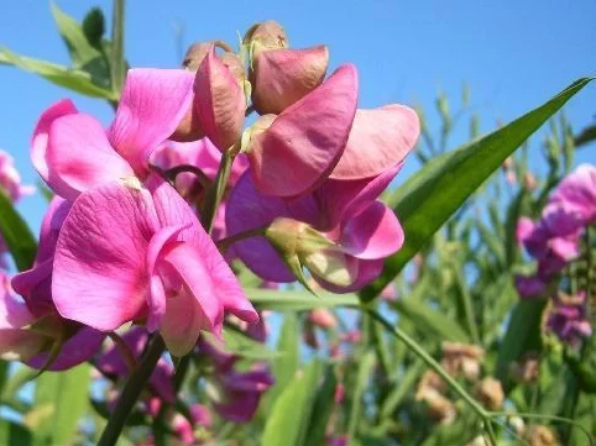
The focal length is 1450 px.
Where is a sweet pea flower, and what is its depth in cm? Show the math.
Pixel: (144, 265)
Endpoints: (64, 223), (250, 321)
Size in the image = √((250 - 64)² + (321 - 223)²) = 210 px
Real size ≈ 3.1 cm
Distance = focal length · real size / size in the image = 1450 · 3.1 / 210 = 21.4 cm
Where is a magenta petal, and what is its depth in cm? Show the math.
Pixel: (104, 256)
Endpoints: (89, 325), (120, 183)
Size in the image = √((120 - 89)² + (325 - 183)²) = 145 px
Real size ≈ 2.1 cm
Distance = focal length · real size / size in the image = 1450 · 2.1 / 145 = 21.0 cm
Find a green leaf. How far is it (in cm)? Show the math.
Pixel: (458, 182)
Endpoints: (361, 290), (591, 78)
Size in the image = √((591 - 361)² + (290 - 78)²) = 313 px
Real size ≈ 5.5 cm
Distance = focal length · real size / size in the image = 1450 · 5.5 / 313 = 25.5 cm
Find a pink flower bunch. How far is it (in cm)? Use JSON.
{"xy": [166, 197], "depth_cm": 21.6}
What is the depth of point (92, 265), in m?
0.213
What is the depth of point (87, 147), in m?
0.229
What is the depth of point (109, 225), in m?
0.212
